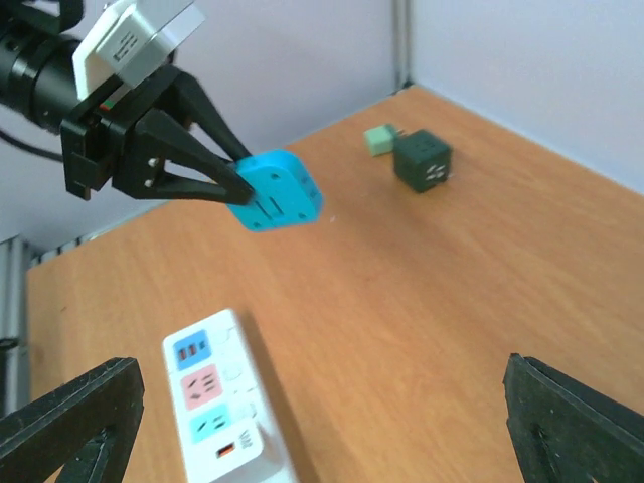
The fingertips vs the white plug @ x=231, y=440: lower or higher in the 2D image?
In the 2D image, the fingertips appear higher than the white plug @ x=231, y=440.

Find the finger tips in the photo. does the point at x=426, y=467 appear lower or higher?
The point at x=426, y=467 is lower in the photo.

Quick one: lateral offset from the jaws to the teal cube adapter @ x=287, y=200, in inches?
Estimate: 1 inch left.

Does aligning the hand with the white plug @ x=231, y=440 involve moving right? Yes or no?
no

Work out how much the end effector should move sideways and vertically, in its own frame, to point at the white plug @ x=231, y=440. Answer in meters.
Go 0.06 meters to the left and 0.17 meters down.

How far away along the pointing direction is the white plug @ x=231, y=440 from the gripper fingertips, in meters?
Roughly 0.11 meters.

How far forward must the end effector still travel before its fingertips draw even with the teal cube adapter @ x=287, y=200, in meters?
Estimated 0.17 meters.

